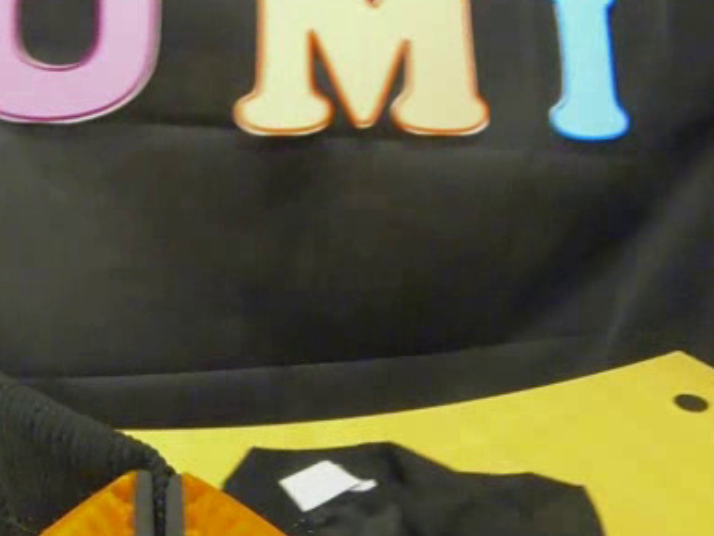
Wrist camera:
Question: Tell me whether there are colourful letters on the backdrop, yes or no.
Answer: Yes, there are.

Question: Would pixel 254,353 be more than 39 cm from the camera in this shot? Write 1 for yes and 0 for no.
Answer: 1

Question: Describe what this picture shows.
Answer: A close view of a yellow surface with dark fabric lying on it, in front of a black backdrop printed with large colourful letters, with orange gripper fingers at the bottom edge.

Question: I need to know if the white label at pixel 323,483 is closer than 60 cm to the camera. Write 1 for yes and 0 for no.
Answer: 1

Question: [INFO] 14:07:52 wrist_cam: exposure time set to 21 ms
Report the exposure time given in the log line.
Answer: 21 ms

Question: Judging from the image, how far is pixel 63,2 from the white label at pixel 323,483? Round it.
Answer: That's roughly 60 cm.

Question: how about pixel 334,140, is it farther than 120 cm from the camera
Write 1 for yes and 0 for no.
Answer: 0

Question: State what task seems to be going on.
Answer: The gripper seems to be handling a piece of dark clothing or cloth.

